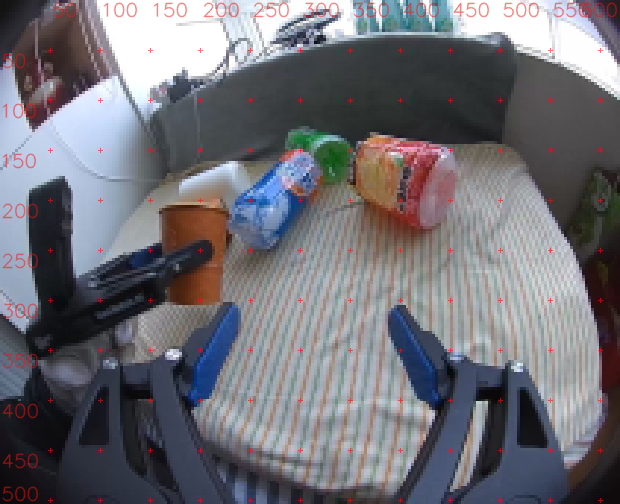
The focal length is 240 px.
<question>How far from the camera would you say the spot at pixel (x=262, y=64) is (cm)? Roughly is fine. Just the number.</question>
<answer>34</answer>
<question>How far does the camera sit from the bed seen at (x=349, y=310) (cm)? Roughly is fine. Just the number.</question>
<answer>19</answer>
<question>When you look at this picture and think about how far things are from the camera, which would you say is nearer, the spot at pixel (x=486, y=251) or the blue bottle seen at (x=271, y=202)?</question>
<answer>spot at pixel (x=486, y=251)</answer>
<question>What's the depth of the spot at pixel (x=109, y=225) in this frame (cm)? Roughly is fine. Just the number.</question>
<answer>46</answer>
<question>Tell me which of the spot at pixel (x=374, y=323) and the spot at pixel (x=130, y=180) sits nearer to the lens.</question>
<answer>spot at pixel (x=374, y=323)</answer>
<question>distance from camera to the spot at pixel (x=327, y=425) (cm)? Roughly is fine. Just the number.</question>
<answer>13</answer>
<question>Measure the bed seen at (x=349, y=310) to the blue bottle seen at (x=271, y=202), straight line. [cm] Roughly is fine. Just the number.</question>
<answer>13</answer>
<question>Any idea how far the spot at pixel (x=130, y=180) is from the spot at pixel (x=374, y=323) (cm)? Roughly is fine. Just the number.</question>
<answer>70</answer>
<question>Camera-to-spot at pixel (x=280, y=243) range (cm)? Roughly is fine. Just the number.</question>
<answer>27</answer>
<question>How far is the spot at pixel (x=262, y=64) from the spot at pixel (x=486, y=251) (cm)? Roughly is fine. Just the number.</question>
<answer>45</answer>
